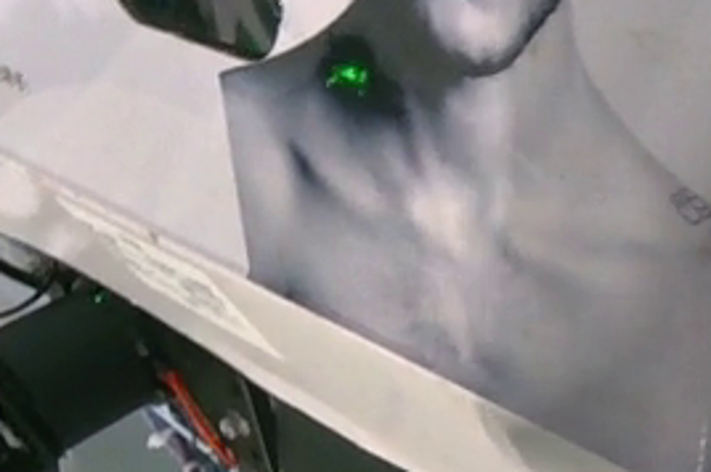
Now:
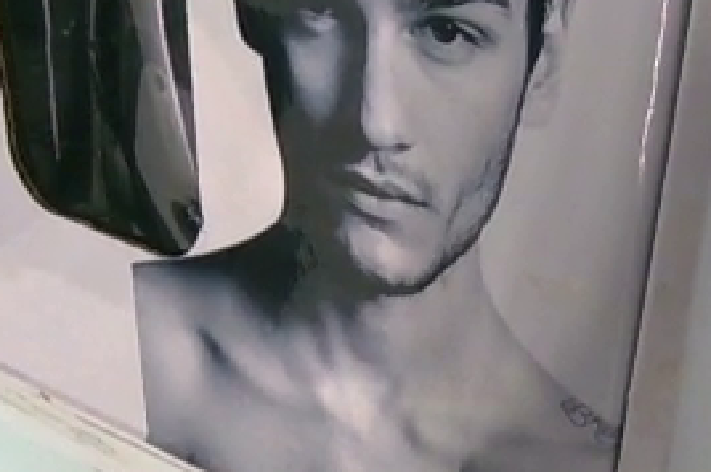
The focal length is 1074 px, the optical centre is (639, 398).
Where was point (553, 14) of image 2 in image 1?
out of view
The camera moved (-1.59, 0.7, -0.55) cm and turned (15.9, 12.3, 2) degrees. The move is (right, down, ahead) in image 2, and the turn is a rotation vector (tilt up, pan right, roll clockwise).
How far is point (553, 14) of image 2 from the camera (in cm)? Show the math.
In image 1: out of view, so can't triangulate
Estimated depth ≈ 12.7 cm
